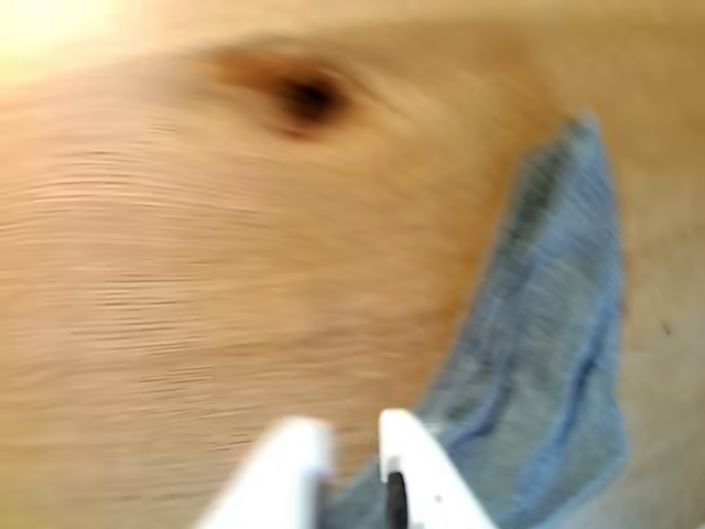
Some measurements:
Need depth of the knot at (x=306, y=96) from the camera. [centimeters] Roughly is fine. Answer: It's 21 cm away.
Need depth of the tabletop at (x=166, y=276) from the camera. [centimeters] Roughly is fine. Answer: It's 20 cm away.
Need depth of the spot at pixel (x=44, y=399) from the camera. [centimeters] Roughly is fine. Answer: It's 19 cm away.
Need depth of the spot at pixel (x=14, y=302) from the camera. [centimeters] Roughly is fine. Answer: It's 19 cm away.
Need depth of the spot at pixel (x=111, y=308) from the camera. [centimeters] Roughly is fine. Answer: It's 20 cm away.
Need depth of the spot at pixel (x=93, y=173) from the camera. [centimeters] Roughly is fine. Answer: It's 19 cm away.
